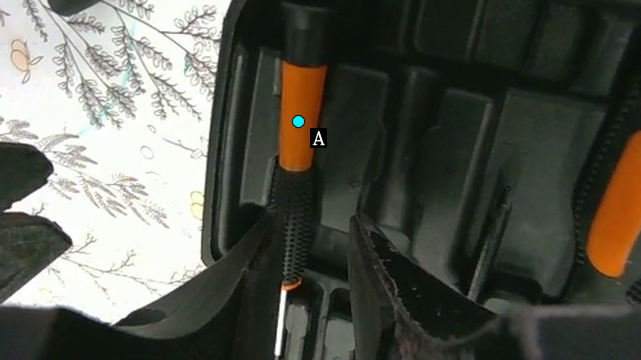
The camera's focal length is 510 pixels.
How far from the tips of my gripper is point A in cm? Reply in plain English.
Point A is located 3.1 cm from the end effector's fingertips.
